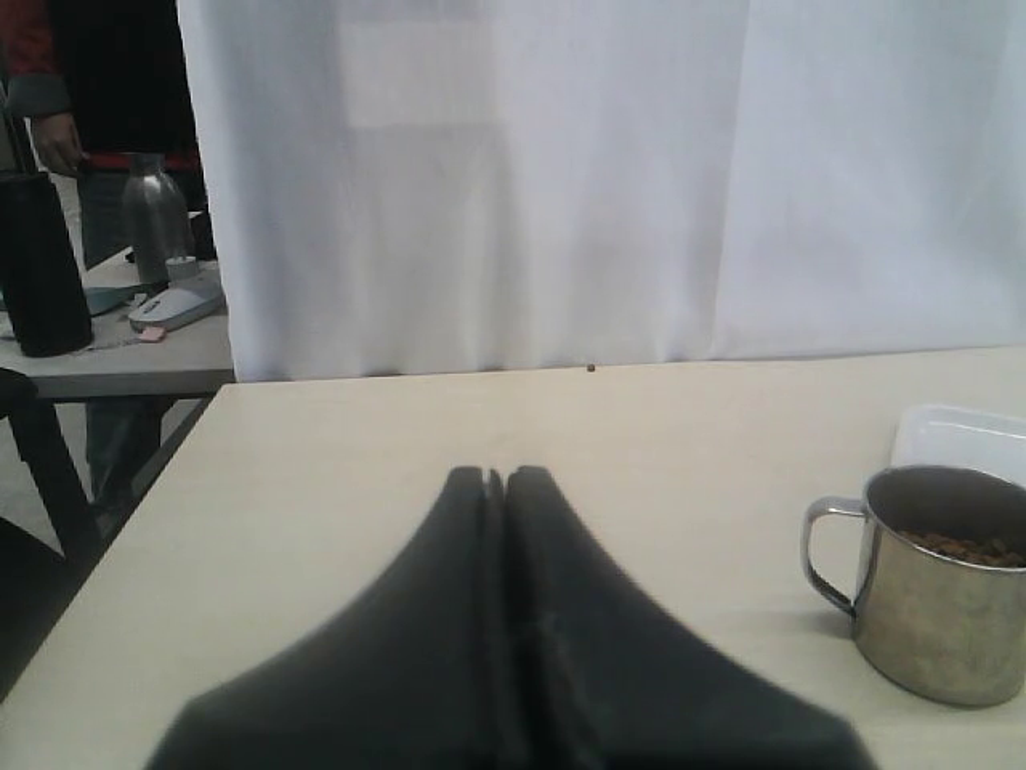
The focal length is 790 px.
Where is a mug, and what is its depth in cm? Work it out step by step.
Location: (938, 621)
Endpoints: (913, 467), (913, 692)
Size in pixels = 692 − 467 = 225 px
Real size ≈ 9.9 cm
Distance from the camera = focal length × real size ÷ size in pixels = 790 × 9.9 ÷ 225 = 34.8 cm
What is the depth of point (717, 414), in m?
0.60
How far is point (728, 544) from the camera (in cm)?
45.6
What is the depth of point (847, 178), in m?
0.62
